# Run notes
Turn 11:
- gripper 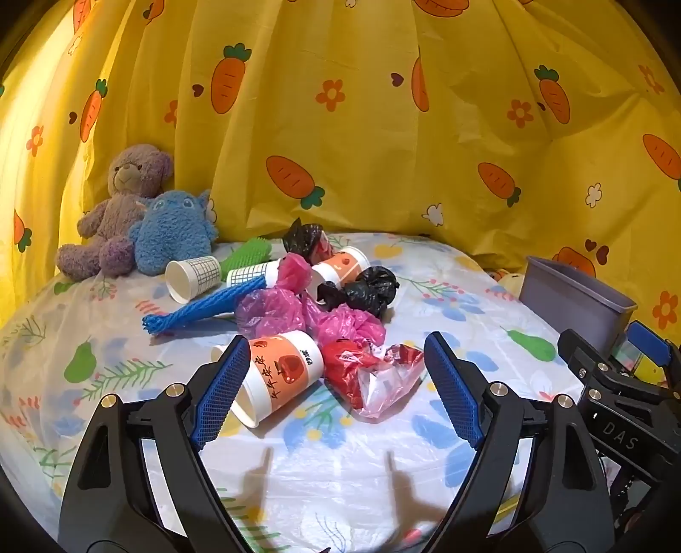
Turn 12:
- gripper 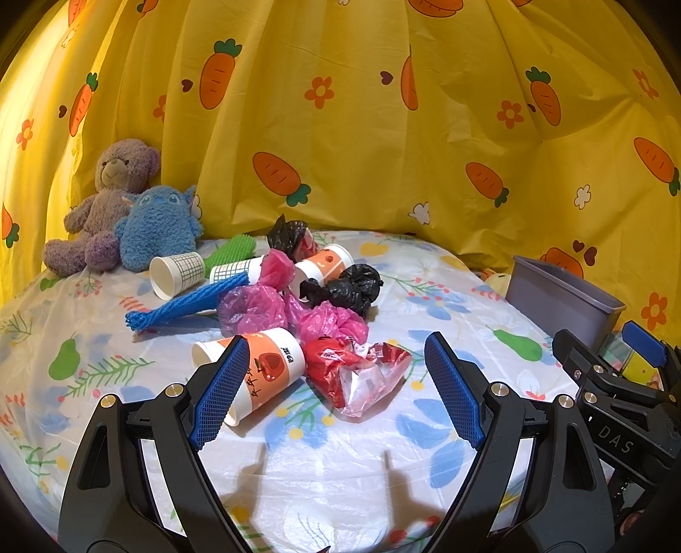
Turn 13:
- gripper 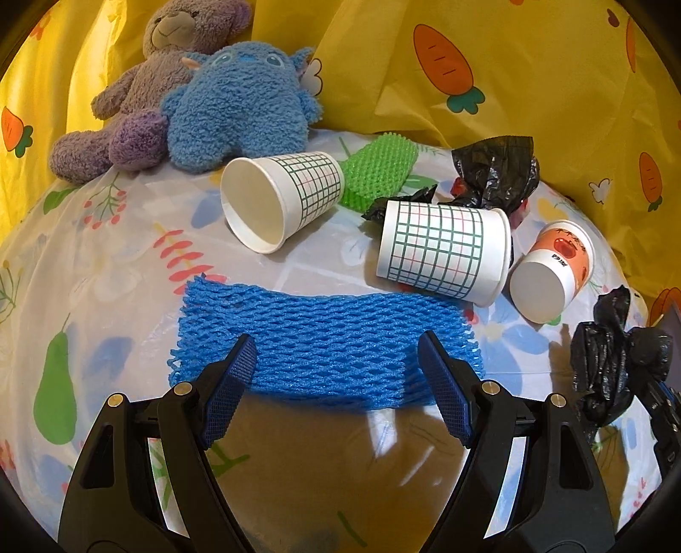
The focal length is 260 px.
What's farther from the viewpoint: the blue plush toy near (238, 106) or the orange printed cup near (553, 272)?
the blue plush toy

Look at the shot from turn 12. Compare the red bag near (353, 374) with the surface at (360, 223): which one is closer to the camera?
the red bag near (353, 374)

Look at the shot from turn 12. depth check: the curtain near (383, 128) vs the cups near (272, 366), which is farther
the curtain

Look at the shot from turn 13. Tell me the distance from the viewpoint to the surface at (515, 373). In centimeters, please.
13.6 cm

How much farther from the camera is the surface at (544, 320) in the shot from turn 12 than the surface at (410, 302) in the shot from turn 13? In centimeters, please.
16.4 cm

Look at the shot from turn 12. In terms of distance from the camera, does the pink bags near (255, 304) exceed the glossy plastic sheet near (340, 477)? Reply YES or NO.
YES

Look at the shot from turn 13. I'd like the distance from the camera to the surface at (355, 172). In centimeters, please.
22.0 cm

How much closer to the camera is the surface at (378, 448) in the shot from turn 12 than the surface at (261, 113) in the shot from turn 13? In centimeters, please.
6.6 cm

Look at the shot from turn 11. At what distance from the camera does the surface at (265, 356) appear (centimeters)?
18.4 cm

